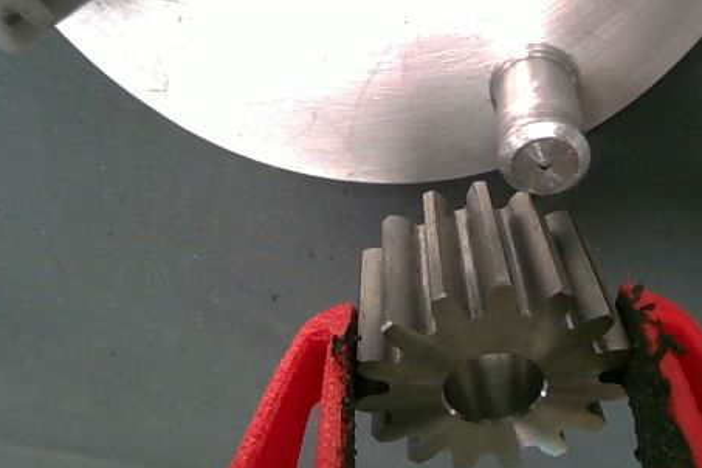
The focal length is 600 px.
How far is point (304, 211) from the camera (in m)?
0.142
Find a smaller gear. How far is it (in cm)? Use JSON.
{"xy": [488, 349], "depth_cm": 8.4}
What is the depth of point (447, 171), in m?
0.126
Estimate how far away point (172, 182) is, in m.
0.140
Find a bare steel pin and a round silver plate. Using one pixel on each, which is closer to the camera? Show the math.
Bare steel pin: pixel (543, 120), depth ≈ 9.3 cm
Round silver plate: pixel (400, 93), depth ≈ 11.6 cm
Depths: 9.3 < 11.6
Answer: bare steel pin
